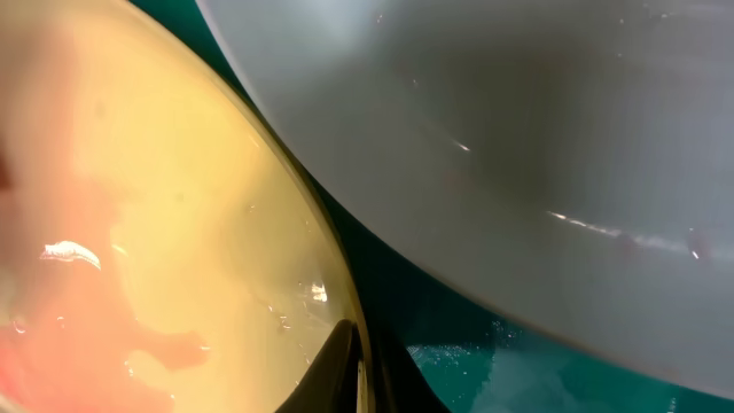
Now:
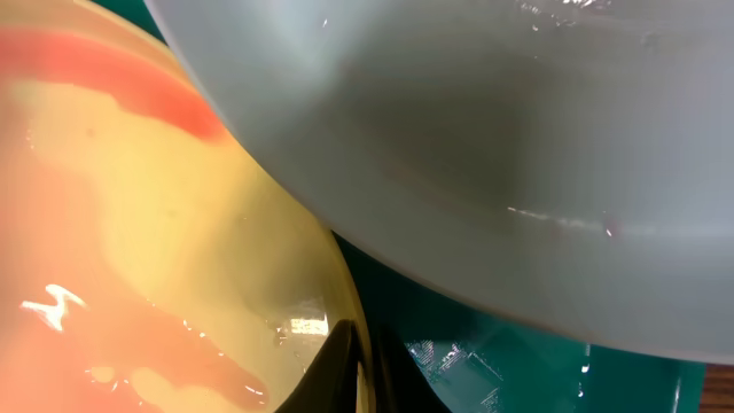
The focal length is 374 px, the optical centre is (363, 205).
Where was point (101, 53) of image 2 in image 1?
out of view
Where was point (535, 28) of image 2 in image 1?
out of view
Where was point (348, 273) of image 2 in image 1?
moved
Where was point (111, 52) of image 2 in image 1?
out of view
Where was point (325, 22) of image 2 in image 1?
out of view
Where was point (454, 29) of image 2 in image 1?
out of view
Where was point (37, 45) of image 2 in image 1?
out of view
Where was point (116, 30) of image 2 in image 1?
out of view
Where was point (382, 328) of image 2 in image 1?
on the gripper
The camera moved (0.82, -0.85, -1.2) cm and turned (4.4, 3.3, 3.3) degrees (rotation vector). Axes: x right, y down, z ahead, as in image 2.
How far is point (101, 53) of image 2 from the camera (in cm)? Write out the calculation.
Same point in image 1: out of view, so can't triangulate
Depth by eye ≈ 10.1 cm
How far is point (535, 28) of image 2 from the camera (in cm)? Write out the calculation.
Same point in image 1: out of view, so can't triangulate
Depth by eye ≈ 8.1 cm
